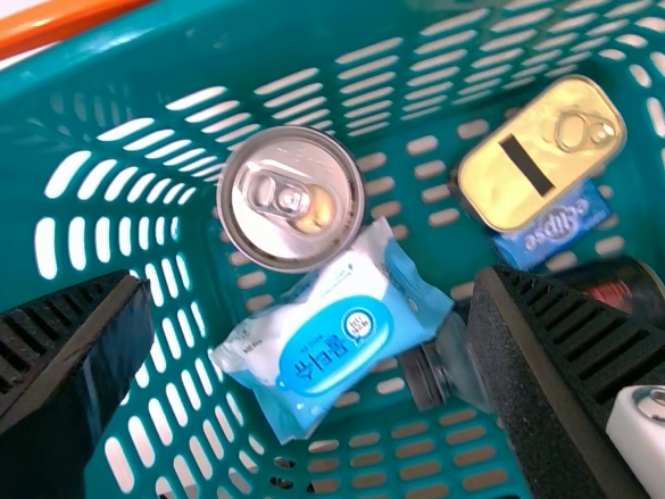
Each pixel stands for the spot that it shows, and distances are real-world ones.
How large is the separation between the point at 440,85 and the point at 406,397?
219 mm

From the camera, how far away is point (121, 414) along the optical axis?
0.684 feet

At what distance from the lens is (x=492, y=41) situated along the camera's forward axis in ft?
0.64

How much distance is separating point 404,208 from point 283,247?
16.4 centimetres

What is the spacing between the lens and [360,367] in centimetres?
27.0

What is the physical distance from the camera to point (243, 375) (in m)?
0.29

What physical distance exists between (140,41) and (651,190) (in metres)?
0.32

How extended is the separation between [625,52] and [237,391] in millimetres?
329

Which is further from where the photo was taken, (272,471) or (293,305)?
(272,471)

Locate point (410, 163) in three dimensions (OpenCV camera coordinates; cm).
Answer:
(5.5, -6.0, 30.9)

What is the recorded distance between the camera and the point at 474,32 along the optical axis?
7.06 inches

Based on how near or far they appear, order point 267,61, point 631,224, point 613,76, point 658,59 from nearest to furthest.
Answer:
point 267,61 → point 658,59 → point 613,76 → point 631,224

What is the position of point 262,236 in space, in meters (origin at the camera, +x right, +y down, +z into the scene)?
(-0.026, -0.005, 0.167)

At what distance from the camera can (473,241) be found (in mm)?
314

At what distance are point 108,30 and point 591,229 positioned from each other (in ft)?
0.96

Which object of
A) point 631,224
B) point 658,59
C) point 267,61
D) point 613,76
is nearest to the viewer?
point 267,61

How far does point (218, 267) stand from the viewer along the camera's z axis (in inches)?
12.66

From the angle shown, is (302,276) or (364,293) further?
(302,276)

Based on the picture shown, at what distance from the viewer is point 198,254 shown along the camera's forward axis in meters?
0.31

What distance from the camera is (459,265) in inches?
12.46

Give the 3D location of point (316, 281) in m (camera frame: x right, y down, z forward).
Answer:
(-0.010, 0.020, 0.275)

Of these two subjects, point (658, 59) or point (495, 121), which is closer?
point (658, 59)

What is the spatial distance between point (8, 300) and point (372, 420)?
0.24m
